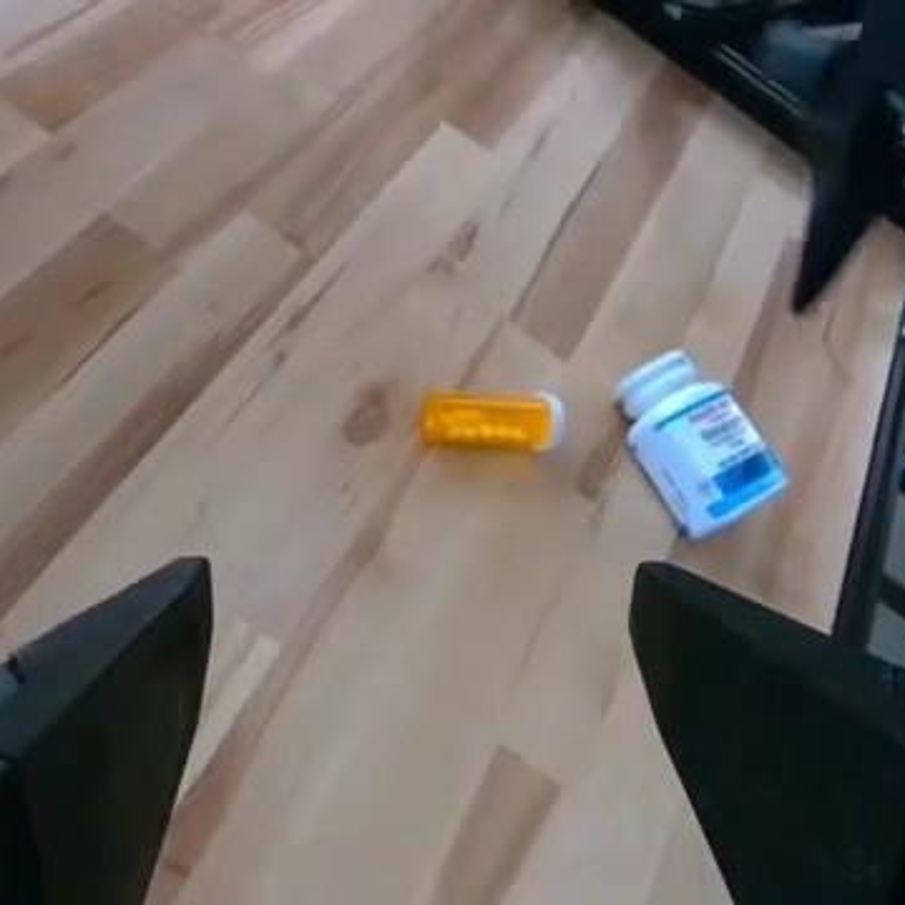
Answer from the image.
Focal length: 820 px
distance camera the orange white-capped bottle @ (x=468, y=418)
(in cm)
36.9 cm.
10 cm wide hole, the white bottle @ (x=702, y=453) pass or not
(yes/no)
Yes.
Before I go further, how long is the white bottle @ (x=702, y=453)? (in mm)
83 mm.
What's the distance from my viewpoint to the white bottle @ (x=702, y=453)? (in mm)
375 mm.
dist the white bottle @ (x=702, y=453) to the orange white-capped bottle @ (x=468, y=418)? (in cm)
11.0 cm.
